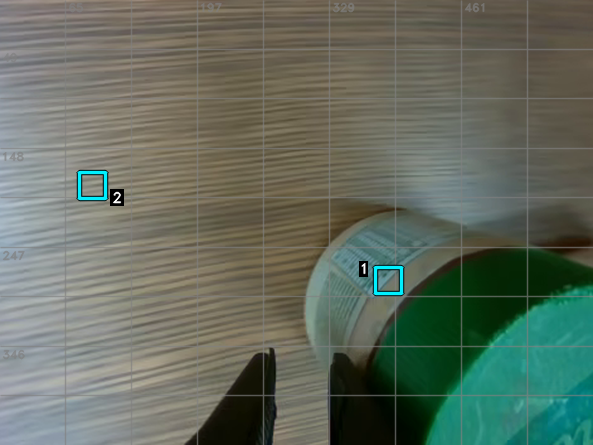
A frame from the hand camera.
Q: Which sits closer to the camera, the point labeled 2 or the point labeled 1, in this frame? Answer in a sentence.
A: Of the point labeled 2 and the point labeled 1, the one in front from the camera's view is the point labeled 1.
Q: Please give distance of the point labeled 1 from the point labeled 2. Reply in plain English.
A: Straight-line distance, the point labeled 1 to the point labeled 2: 9.5 centimetres.
